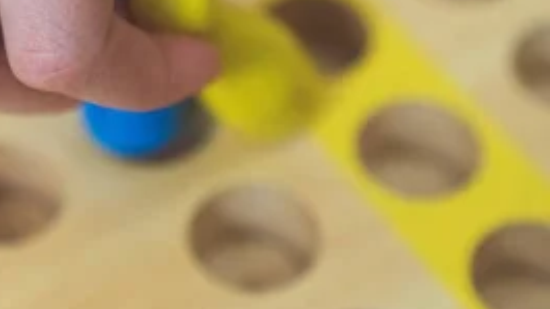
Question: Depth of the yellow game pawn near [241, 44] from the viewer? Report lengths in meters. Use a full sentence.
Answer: From where the picture was taken, the yellow game pawn near [241, 44] is about 0.368 metres away.

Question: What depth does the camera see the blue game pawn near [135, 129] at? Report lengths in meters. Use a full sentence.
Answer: The distance from the camera to the blue game pawn near [135, 129] is 0.368 metres.

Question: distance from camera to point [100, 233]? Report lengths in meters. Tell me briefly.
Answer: The picture puts point [100, 233] at a depth of 0.365 metres.

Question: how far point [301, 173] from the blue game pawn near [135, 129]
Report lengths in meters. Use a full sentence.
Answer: Going straight from point [301, 173] to the blue game pawn near [135, 129] covers 0.030 metres.

